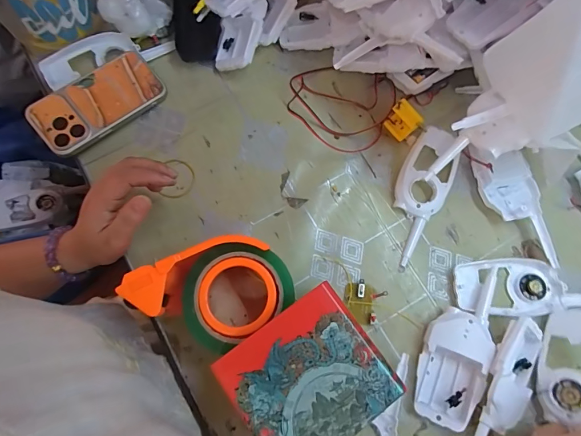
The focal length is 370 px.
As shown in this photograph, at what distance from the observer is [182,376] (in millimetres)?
373

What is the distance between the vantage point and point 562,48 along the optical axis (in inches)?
10.14

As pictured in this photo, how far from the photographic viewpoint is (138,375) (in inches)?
12.15

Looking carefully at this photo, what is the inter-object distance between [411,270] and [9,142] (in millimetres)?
643

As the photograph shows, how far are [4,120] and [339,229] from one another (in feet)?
2.053

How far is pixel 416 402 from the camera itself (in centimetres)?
35.8

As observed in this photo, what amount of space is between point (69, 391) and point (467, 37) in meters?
0.480

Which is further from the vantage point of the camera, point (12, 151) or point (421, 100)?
point (12, 151)

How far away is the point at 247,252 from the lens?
34.8 cm

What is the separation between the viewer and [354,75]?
47.0 cm

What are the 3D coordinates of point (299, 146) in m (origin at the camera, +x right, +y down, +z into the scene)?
(0.011, -0.087, 0.447)

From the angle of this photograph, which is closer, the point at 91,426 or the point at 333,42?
the point at 91,426

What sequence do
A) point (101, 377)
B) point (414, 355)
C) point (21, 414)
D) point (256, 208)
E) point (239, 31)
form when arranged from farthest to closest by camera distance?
point (239, 31) → point (256, 208) → point (414, 355) → point (101, 377) → point (21, 414)

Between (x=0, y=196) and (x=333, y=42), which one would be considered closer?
(x=333, y=42)

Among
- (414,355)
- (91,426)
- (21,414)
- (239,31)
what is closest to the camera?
(21,414)

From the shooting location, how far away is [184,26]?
1.567 ft

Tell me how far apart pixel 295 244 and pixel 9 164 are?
54.0cm

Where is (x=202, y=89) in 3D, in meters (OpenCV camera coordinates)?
(-0.114, -0.166, 0.472)

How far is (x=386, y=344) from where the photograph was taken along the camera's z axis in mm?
384

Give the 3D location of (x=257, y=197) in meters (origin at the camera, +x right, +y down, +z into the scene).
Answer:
(-0.038, -0.024, 0.428)

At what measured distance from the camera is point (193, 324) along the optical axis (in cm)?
33.4

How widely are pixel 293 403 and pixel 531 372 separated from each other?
25.3 centimetres

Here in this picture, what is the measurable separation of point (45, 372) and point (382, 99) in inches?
17.09
